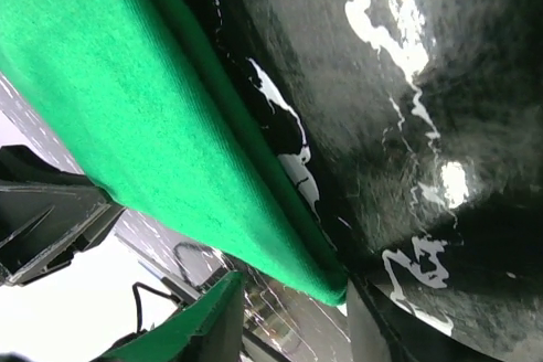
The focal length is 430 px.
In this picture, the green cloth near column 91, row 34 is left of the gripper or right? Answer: The answer is left.
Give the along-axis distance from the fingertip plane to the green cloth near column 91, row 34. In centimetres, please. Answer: Roughly 2.6 cm ahead of the tips.
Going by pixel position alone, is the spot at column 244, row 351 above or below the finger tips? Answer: The spot at column 244, row 351 appears below the finger tips in the photo.
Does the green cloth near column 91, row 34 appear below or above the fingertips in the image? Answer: In the image, the green cloth near column 91, row 34 is above the fingertips.
